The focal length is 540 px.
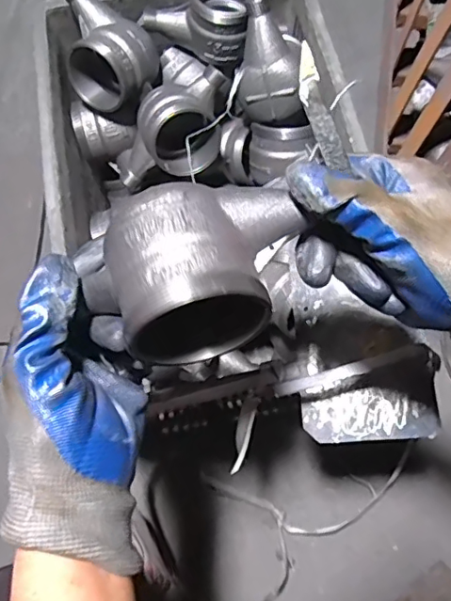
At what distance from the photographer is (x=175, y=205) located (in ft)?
0.89

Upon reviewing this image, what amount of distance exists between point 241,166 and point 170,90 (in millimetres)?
125

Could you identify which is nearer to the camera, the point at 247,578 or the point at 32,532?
the point at 32,532

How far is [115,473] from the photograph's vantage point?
11.03 inches

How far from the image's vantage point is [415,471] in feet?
2.35

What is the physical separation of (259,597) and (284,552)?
60 mm

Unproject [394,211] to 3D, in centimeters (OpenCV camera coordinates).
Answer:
(8.3, -4.4, 26.7)

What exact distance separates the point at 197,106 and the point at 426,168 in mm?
347

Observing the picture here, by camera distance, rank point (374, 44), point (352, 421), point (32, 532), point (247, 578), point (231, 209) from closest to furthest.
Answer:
point (32, 532) < point (231, 209) < point (352, 421) < point (247, 578) < point (374, 44)

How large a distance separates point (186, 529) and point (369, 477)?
0.803ft

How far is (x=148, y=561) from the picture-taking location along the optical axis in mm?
635

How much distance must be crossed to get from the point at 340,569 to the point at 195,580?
0.18 m

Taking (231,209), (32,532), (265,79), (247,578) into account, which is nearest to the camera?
(32,532)

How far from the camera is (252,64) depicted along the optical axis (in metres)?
0.56

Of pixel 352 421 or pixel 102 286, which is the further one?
pixel 352 421

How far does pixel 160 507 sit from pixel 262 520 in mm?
133

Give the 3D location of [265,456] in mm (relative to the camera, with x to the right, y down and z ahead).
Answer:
(53, 209, 729)

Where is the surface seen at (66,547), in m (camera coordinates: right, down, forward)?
(-0.073, 0.113, 0.251)

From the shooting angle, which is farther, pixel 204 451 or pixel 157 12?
pixel 204 451

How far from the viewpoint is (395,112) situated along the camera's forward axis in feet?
2.19

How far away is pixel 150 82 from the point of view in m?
0.62

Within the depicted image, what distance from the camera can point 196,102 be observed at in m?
0.57

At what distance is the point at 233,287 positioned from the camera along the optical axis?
0.854 feet
